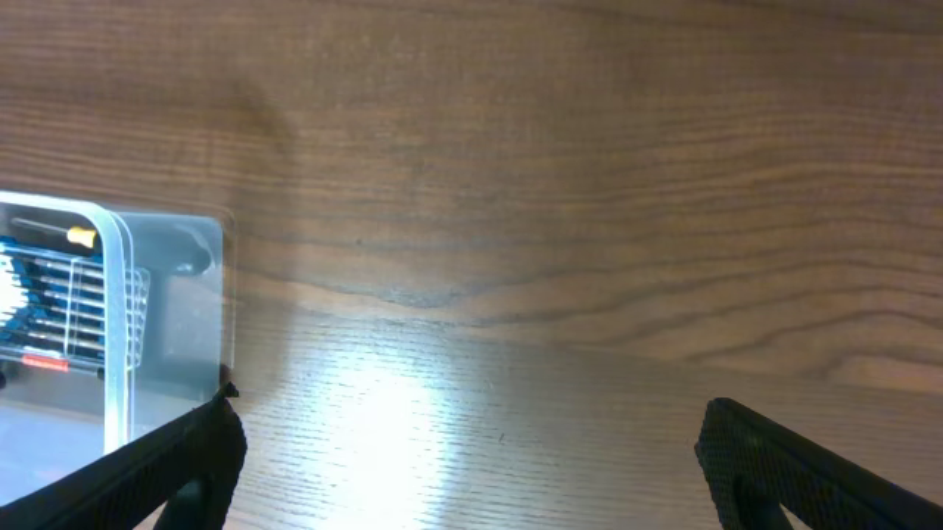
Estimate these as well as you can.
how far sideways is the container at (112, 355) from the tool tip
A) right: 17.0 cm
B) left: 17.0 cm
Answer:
B)
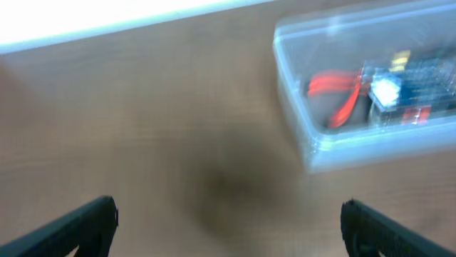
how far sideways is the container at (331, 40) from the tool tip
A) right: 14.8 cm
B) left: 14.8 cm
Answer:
A)
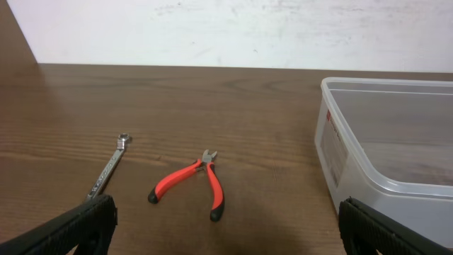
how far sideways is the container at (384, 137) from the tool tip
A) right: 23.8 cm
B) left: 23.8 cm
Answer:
A)
